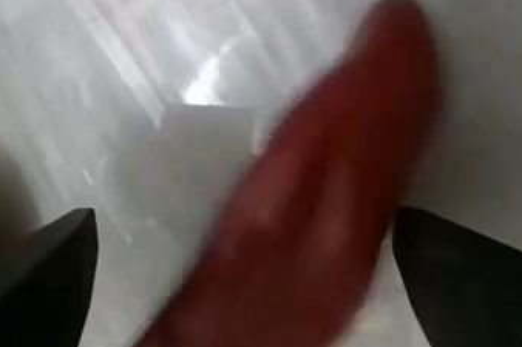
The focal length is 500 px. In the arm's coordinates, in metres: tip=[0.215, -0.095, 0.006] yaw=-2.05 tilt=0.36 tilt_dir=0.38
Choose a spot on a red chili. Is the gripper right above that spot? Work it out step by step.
Red chili: at (301, 249)
Spot straight below the gripper: (245, 233)
Gap right in the image ≈ 0.013 m
Gap up in the image ≈ 0.001 m
Image right, in the arm's axes = (cos(yaw), sin(yaw)) = (cos(-2.05), sin(-2.05)) = (-0.461, -0.887)
Image up, in the arm's axes = (-sin(yaw), cos(yaw)) = (0.887, -0.461)
Move = gap right × image right + gap up × image up = 0.013 × (-0.461, -0.887) + 0.001 × (0.887, -0.461) = (-0.005, -0.012) m
New position = tip + move = (0.215, -0.095) + (-0.005, -0.012) = (0.210, -0.107) m
Distance to move = √((-0.005)² + (-0.012)²) = 0.013 m
Lined up (within 0.02 m)? 0.013 < 0.02, so yes
